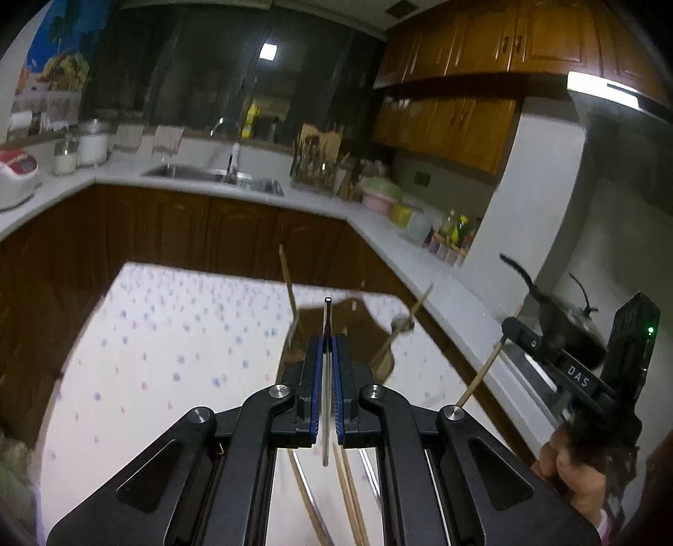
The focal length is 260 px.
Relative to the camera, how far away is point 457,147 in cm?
97.9

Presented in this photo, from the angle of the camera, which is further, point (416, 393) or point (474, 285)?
point (474, 285)

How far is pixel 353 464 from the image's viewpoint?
0.983 feet

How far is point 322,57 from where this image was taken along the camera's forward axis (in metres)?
1.453

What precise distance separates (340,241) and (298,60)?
144.7 cm

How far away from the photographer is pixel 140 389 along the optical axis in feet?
0.939

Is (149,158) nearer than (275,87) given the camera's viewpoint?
Yes

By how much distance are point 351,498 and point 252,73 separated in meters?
2.177

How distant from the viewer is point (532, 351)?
0.161 m

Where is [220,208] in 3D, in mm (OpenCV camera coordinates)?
(-516, -338, 1190)

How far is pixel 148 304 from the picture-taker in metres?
0.441

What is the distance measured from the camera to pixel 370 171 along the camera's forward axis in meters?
1.840

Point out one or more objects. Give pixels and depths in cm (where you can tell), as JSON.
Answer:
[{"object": "utensil rack", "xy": [315, 159], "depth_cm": 151.7}, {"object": "sink", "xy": [214, 174], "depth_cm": 144.4}, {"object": "black pan", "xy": [563, 315]}, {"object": "dotted tablecloth", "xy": [168, 357], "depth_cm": 36.1}, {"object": "thin metal chopstick", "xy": [327, 399]}, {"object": "brown utensil holder", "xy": [337, 327]}]

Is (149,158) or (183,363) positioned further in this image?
(149,158)

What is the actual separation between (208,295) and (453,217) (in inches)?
48.29

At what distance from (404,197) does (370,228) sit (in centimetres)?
74.3

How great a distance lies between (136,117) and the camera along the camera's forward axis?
4.226 feet

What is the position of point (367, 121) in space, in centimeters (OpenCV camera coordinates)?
(34.6, -123.4, 179.4)
